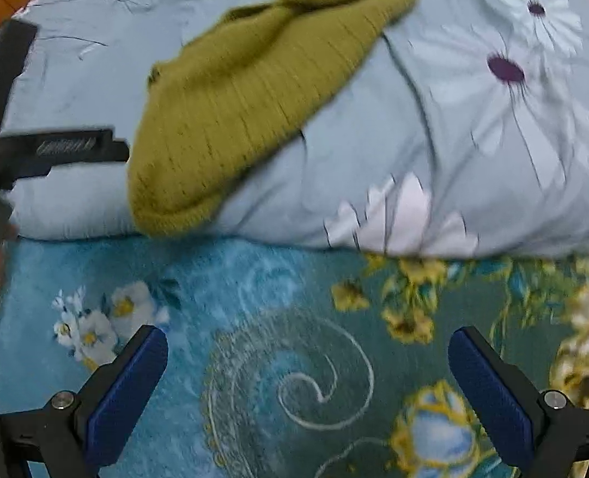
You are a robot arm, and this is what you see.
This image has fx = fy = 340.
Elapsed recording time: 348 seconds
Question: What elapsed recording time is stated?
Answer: 348 seconds

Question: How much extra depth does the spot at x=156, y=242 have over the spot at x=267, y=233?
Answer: 6.2cm

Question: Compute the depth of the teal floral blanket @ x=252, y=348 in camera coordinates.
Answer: 27.8cm

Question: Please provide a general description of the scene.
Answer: A mustard-green cloth lies on a pale grey-blue fabric printed with large white flowers. Below it is a teal fabric with yellow and white floral patterns and a pale spiral design. Dark gripper parts with blue pads are visible at the lower left and lower right.

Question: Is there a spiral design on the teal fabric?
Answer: Yes, a pale spiral design is visible on the teal fabric.

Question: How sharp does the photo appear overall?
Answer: Somewhat soft and grainy

